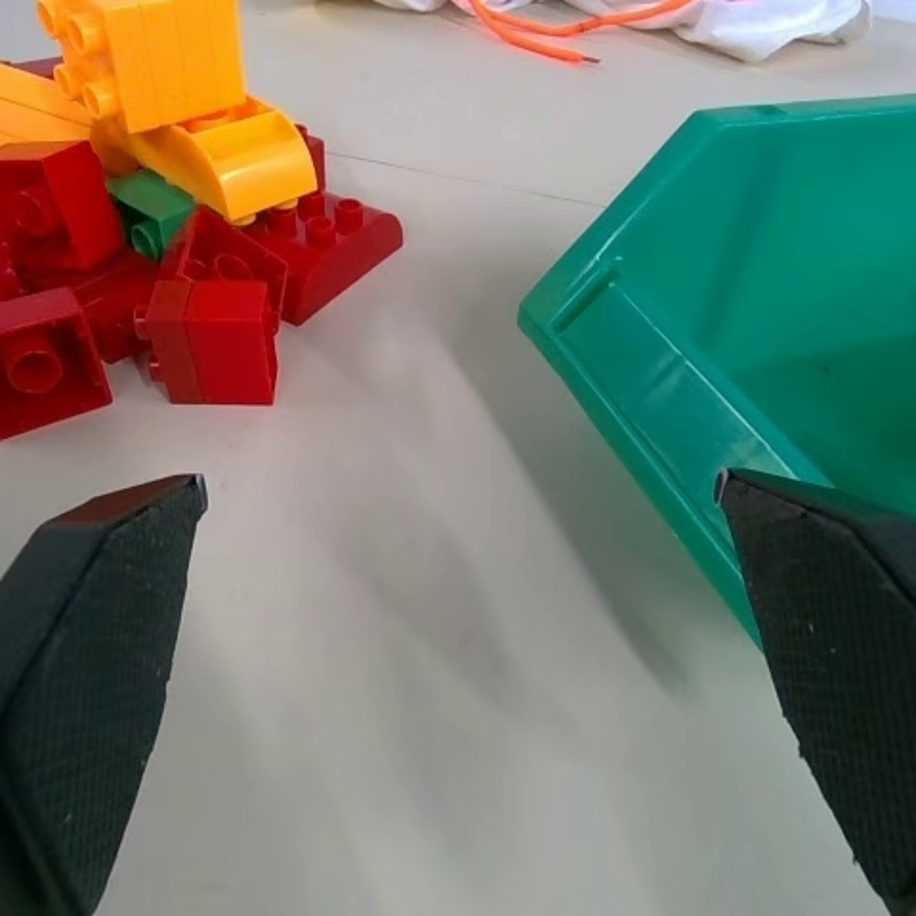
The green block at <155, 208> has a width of 0.8 inches.
